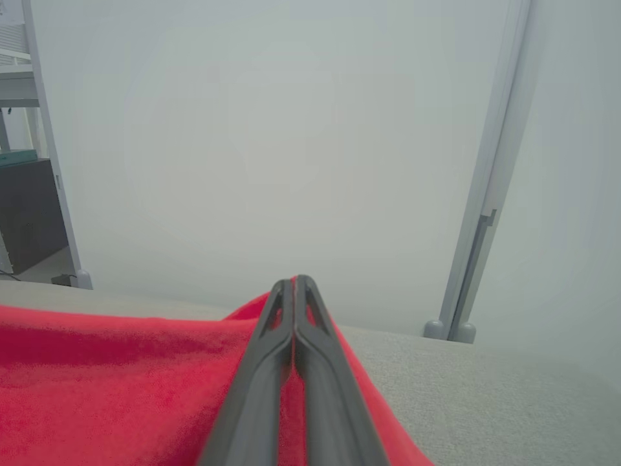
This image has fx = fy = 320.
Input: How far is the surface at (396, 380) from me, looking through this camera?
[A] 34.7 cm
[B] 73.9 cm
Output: [A]
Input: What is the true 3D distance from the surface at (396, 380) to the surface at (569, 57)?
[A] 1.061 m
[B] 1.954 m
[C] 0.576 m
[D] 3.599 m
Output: [C]
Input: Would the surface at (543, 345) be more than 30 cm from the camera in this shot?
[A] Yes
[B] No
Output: [A]
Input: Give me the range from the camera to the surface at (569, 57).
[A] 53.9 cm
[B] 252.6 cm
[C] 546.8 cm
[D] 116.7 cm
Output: [A]
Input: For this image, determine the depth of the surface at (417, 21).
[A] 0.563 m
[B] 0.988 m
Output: [A]
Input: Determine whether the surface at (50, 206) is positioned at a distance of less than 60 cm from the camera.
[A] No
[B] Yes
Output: [A]
